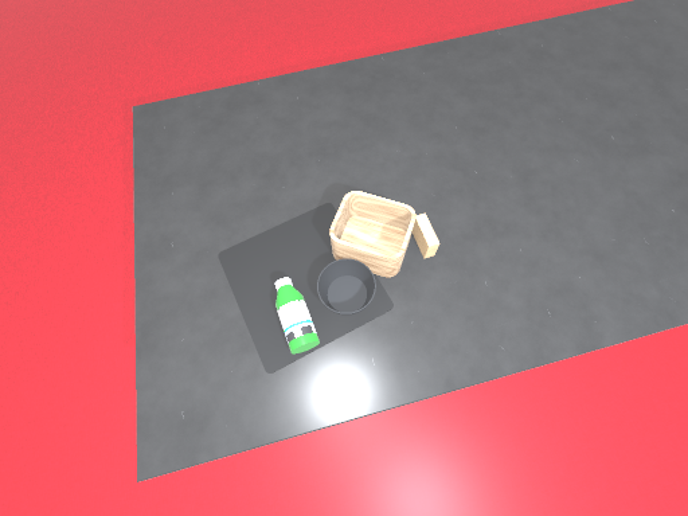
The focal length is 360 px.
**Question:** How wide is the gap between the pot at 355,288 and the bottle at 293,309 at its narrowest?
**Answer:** 2.9 cm

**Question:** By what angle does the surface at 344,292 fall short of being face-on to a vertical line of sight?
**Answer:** 0°

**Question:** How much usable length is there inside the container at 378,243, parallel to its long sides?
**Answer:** 12.3 cm

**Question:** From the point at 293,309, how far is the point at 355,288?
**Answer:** 12.8 cm

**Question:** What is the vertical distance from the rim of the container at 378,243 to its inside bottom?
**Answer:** 7.7 cm

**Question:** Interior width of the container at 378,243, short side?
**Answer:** 10.0 cm

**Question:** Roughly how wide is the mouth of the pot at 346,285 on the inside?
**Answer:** 9.9 cm

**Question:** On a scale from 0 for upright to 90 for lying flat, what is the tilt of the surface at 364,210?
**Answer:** 1°

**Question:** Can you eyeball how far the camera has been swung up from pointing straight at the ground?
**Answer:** 25°

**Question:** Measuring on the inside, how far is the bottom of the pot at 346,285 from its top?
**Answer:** 4.6 cm

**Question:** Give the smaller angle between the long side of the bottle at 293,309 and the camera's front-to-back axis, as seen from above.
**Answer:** 17°

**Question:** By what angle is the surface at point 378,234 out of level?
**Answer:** 0°

